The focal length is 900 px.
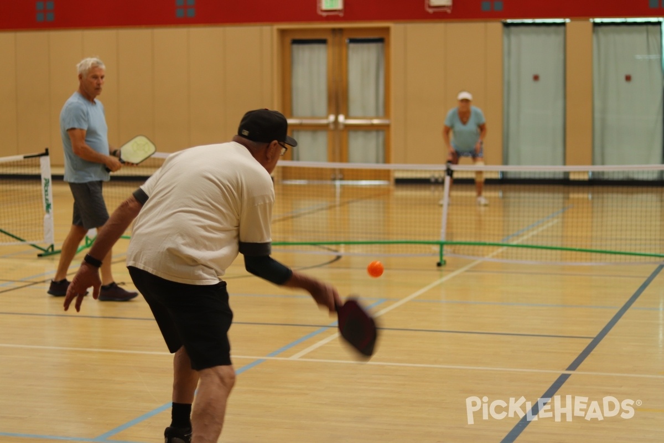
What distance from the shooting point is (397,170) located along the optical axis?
19.8 metres

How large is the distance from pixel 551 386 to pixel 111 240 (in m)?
2.56

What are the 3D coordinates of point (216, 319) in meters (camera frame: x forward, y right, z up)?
(3.22, -0.42, -0.35)

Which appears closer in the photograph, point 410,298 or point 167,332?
point 167,332

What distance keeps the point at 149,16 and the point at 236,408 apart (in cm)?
1736

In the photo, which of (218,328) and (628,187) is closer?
(218,328)

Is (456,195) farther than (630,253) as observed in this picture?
Yes

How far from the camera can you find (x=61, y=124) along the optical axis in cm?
700

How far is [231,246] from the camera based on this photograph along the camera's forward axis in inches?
129

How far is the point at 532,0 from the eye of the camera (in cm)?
1883

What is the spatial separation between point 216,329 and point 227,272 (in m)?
5.81

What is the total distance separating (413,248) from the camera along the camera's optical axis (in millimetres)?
10531

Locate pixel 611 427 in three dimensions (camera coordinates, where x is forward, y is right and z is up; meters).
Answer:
(4.07, 1.27, -0.94)

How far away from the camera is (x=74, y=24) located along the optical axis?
68.4 ft

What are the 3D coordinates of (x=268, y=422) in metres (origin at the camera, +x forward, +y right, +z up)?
(4.23, -0.30, -0.95)

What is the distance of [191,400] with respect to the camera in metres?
3.71

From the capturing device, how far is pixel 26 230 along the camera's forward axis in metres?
11.9

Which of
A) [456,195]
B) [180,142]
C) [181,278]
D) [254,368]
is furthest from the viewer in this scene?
[180,142]

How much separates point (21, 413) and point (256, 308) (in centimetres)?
287

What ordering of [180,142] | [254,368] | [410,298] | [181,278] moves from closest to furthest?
[181,278] < [254,368] < [410,298] < [180,142]

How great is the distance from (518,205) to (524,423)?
37.9 feet

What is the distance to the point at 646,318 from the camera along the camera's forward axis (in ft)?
21.5

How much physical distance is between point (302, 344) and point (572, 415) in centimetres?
210
